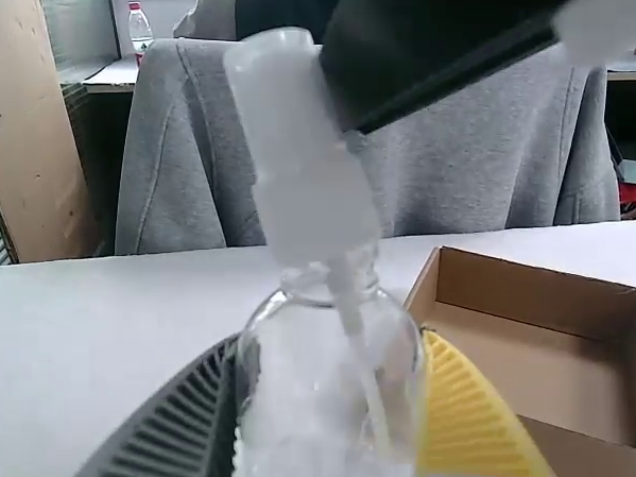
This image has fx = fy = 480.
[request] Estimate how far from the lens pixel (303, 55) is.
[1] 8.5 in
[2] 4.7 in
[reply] 2
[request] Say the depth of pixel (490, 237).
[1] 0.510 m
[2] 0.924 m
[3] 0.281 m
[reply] 1
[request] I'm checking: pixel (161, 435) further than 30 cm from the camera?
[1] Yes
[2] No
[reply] 2
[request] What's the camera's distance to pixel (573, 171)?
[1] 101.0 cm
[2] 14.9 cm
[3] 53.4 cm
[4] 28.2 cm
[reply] 3
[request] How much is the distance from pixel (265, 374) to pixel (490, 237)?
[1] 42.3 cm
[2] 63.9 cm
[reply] 1
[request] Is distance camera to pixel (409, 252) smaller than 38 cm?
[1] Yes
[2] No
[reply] 2
